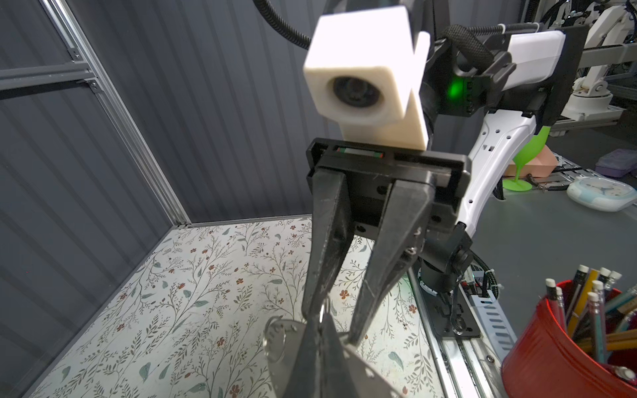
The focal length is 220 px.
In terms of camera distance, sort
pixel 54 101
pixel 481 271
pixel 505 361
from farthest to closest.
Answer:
pixel 54 101, pixel 481 271, pixel 505 361

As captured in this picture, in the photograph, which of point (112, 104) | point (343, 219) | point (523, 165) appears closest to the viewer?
point (343, 219)

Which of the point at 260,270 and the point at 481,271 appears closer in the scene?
the point at 481,271

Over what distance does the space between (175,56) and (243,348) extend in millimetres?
633

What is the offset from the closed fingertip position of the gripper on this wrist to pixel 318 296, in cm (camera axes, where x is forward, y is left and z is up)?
(2.5, 0.0, 0.2)

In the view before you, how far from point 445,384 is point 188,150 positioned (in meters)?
0.784

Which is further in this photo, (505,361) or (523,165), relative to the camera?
(523,165)

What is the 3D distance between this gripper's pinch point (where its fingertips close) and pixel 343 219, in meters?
0.068

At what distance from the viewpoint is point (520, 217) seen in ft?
1.807

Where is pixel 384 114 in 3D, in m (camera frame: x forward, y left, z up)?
(0.093, -0.027, 0.033)

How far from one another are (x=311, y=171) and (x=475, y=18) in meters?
0.578

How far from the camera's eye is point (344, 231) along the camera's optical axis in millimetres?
151

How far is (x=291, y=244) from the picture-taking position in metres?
0.602

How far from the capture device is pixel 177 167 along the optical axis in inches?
28.21

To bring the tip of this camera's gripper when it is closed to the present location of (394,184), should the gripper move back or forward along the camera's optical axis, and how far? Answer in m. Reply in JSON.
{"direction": "forward", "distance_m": 0.029}

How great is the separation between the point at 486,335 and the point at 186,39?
0.823 m

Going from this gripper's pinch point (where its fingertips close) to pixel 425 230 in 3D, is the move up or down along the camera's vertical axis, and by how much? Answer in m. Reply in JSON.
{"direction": "up", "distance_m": 0.034}

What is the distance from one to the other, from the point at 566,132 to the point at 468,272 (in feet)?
2.986

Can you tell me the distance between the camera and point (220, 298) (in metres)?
0.499

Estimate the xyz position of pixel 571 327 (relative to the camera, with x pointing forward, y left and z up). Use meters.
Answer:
(0.251, -0.285, -0.135)

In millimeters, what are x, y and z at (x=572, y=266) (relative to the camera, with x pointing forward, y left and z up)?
(431, -490, -122)

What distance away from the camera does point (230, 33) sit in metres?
0.510

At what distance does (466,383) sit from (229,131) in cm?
70.8

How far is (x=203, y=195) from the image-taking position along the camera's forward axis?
766mm

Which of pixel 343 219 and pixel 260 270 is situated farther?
pixel 260 270

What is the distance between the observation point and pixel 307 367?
6.6cm

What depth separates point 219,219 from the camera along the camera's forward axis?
2.688ft
